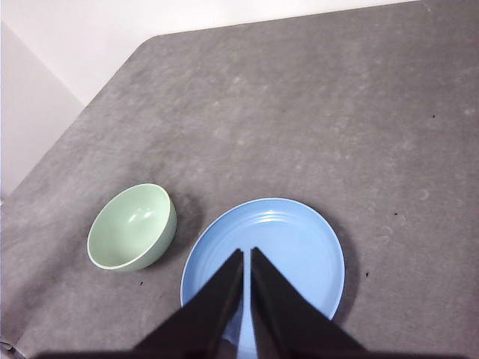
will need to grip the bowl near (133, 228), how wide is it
135 millimeters.

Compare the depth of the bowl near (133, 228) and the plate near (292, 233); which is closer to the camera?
The plate.

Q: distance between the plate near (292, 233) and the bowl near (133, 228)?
270 millimeters.

